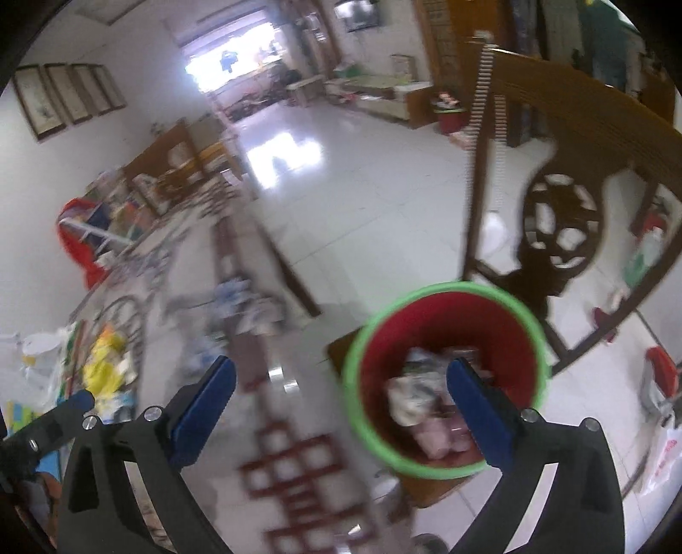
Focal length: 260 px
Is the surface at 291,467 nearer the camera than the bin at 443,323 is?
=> Yes
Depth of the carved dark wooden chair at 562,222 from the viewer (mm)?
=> 291 mm
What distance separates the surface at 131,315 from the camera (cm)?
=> 40.3 cm
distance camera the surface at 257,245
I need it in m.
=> 0.399 m
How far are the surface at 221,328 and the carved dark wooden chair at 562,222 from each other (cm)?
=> 52.1 cm
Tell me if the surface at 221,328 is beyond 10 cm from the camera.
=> Yes
